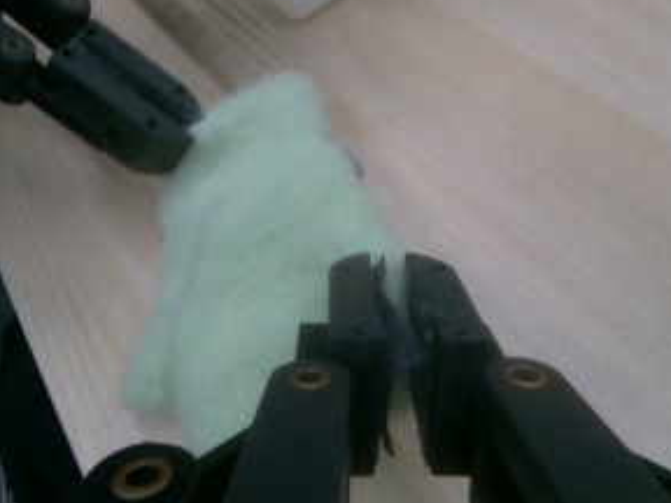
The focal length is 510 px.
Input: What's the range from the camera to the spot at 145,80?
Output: In this image, the depth of the spot at 145,80 is roughly 0.149 metres.
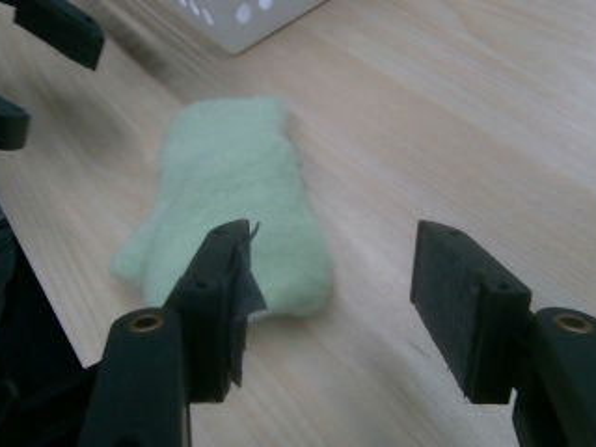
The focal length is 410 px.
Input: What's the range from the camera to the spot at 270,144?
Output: In this image, the depth of the spot at 270,144 is roughly 0.163 metres.
